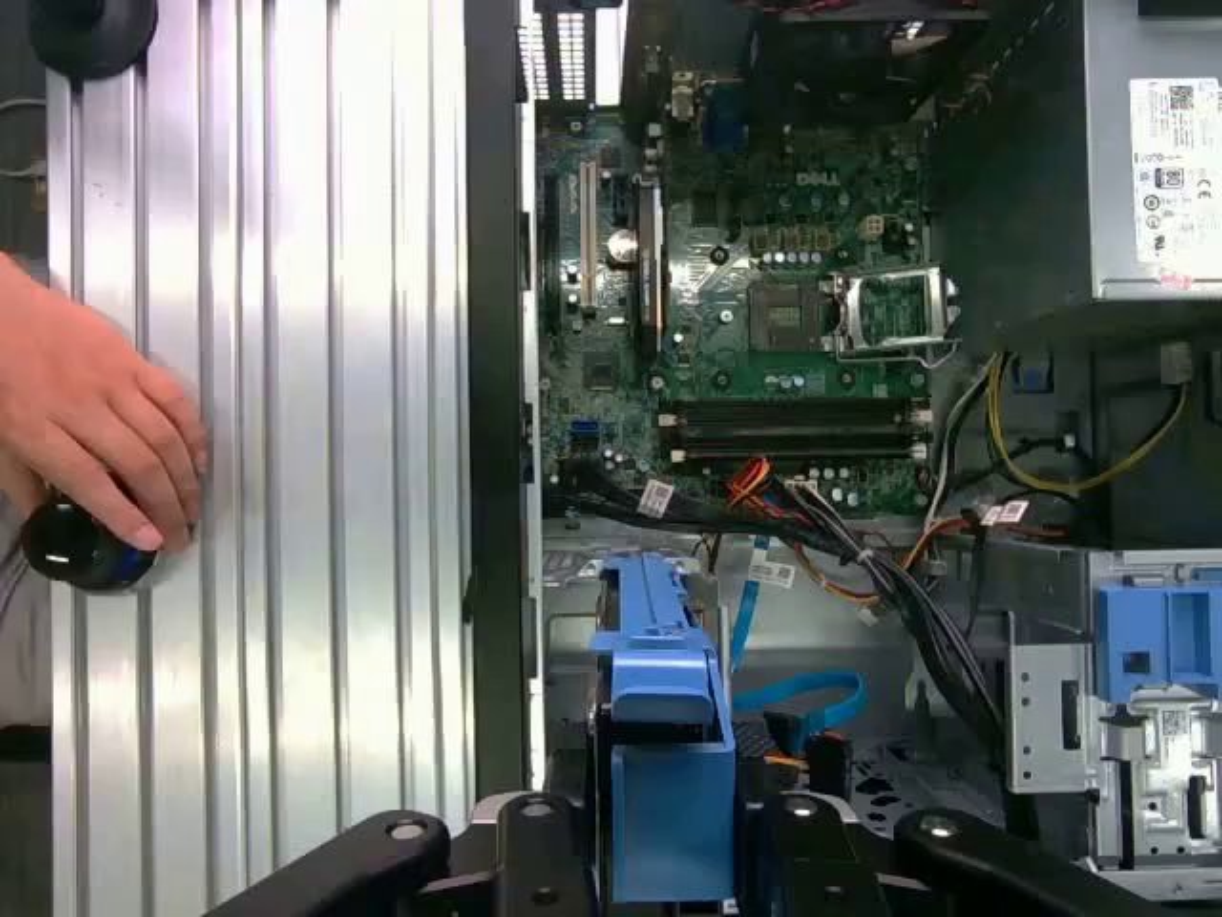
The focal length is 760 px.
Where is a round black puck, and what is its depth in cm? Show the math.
Position in the image: (77, 545)
Opposite edges: (67, 581), (100, 525)
Apparent size = √((100 - 67)² + (581 - 525)²) = 65 px
Real size ≈ 3.6 cm
Depth = focal length · real size / apparent size = 760 · 3.6 / 65 = 42.1 cm
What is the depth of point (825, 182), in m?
0.454
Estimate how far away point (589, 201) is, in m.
0.439
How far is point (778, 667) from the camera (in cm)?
46.7
